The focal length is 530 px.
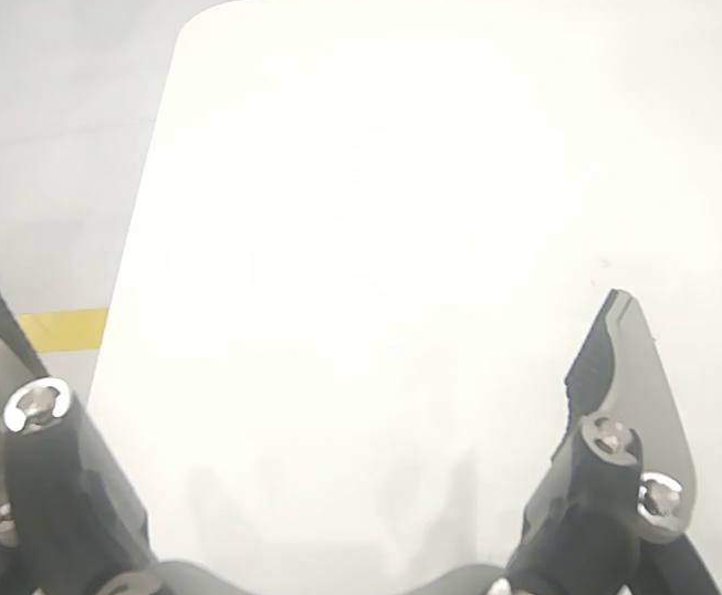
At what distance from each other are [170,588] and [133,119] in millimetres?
1734

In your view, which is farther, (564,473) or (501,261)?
(501,261)

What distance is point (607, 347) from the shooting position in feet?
0.356

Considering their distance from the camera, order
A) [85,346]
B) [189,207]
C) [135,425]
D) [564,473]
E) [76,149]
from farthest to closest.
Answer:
1. [76,149]
2. [85,346]
3. [189,207]
4. [135,425]
5. [564,473]

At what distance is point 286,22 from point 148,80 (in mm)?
1394

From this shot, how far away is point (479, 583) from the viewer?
6.7 cm

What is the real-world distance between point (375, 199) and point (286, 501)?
198mm

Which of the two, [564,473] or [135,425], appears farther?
[135,425]

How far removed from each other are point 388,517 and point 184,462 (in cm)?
11.1

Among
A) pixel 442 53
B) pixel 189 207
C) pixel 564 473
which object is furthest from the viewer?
pixel 442 53

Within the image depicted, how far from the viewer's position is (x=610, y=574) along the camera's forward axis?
0.073 metres

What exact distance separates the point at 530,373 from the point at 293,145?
9.42 inches

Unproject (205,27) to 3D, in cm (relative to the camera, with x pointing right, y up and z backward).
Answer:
(-15.5, 26.9, -50.2)

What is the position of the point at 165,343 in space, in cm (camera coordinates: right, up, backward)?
(-12.0, -2.8, -32.1)

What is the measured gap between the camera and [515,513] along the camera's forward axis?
0.249 m

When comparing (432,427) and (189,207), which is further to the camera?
(189,207)

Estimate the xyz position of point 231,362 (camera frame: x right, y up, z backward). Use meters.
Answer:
(-0.075, -0.038, -0.308)

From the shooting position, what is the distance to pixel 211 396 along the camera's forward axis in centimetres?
29.8

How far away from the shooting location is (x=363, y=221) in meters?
0.352

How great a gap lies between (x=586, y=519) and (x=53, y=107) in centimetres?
199.4

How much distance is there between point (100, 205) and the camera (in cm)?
138.5

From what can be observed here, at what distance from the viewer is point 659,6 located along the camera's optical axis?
438 millimetres

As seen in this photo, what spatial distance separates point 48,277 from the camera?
1.284 meters
